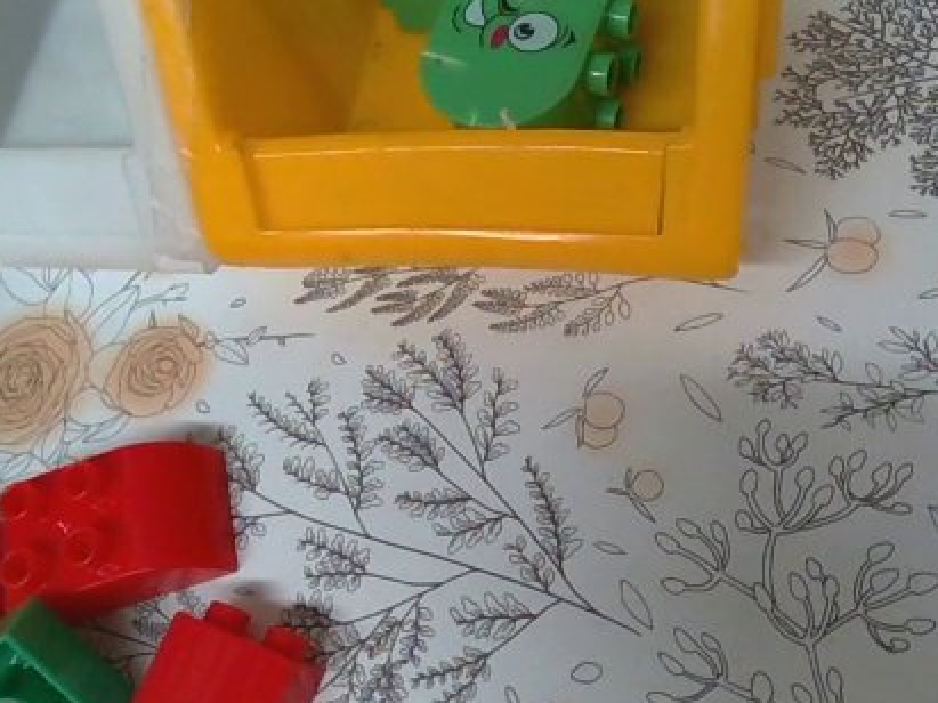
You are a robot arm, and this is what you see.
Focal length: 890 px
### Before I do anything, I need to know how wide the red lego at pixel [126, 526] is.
3.4 cm

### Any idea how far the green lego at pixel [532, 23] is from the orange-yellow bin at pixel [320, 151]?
5.6 cm

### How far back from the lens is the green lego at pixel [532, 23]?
19.8 cm

